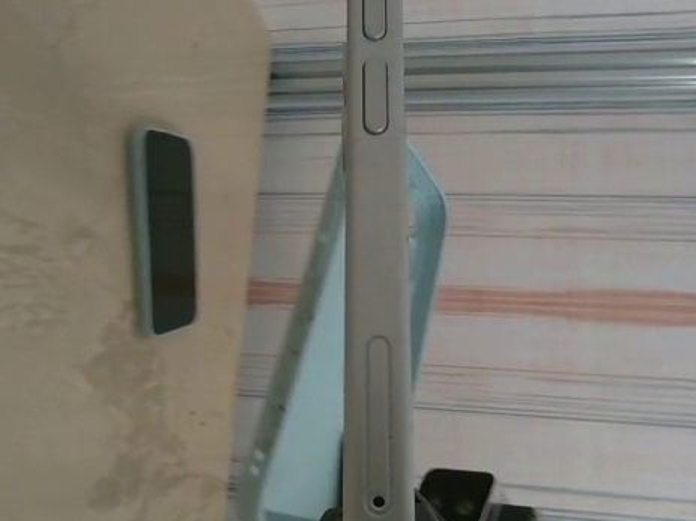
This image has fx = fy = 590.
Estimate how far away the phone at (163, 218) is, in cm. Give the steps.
Physical size ≈ 14.7 cm
Opposite edges: (159, 130), (170, 331)
Size in the image = sqrt((170 - 159)^2 + (331 - 130)^2) = 201 px
Distance from the camera = focal length * physical size / size in the image = 590 * 14.7 / 201 = 43.1 cm
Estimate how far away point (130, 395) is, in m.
0.416
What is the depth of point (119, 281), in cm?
39.7
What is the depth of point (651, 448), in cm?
59.1
